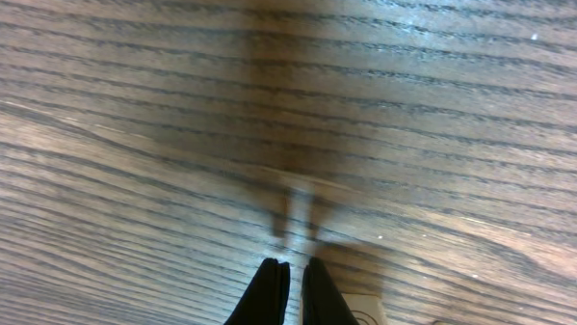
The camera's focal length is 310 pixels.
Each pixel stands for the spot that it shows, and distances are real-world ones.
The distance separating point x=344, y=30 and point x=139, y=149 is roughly 7.2 centimeters.
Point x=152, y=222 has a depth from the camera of 10.9 centimeters.
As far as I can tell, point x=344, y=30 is 8.5 centimeters from the camera.
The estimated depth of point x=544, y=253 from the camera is 10.5 centimeters.
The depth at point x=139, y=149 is 9.9 centimeters.
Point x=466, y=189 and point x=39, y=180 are 14.1 centimeters apart.
